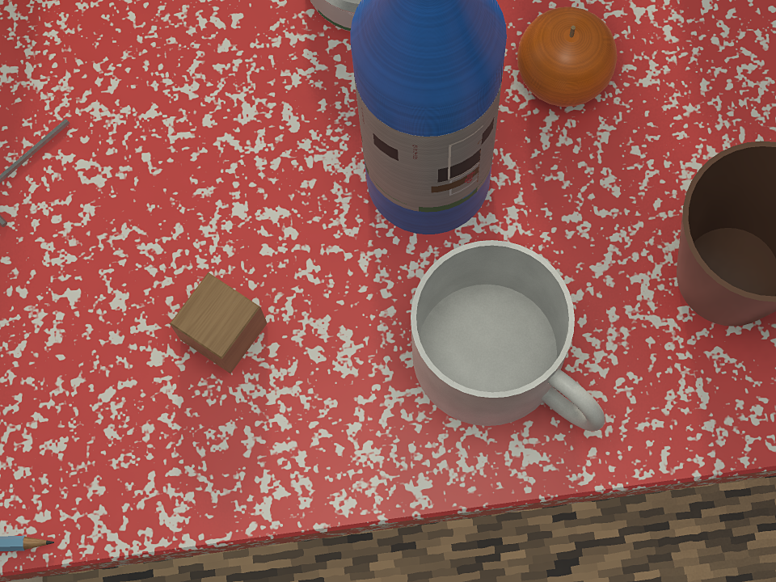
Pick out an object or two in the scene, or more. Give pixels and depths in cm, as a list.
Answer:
- mug [496, 337]: 80.9 cm

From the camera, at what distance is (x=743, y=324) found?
2.645ft

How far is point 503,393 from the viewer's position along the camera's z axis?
0.72 metres

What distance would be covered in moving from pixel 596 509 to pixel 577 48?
0.81 meters

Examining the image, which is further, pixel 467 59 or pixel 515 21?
pixel 515 21

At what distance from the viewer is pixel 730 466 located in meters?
0.79

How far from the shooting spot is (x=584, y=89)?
0.82 metres

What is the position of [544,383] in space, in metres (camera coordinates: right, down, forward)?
(0.084, 0.050, 0.735)

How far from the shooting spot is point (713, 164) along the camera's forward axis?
0.74 m

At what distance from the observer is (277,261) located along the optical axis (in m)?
0.83

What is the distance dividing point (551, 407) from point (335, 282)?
151mm

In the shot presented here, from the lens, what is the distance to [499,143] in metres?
0.85

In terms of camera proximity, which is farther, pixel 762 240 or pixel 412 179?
pixel 762 240

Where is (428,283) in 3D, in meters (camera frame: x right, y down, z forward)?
(0.022, -0.004, 0.755)

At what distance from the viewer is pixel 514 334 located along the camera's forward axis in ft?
2.65

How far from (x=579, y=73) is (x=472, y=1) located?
0.20m

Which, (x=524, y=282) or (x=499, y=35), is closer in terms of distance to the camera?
(x=499, y=35)

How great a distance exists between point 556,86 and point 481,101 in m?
0.15
